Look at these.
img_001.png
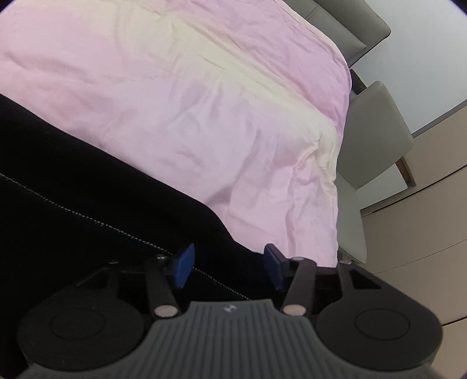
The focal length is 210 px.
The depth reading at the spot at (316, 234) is 32.2 cm.
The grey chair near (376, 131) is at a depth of 72.8 cm.
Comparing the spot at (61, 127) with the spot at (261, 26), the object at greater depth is the spot at (261, 26).
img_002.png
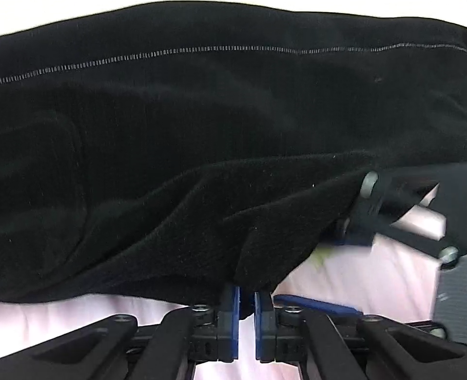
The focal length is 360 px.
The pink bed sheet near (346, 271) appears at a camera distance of 26.1 cm.
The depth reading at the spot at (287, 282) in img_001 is 8.8 cm.
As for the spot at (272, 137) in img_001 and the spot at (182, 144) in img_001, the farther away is the spot at (272, 137) in img_001.
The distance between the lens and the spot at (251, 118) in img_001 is 30.1 cm.
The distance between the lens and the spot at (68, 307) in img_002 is 20.8 cm.
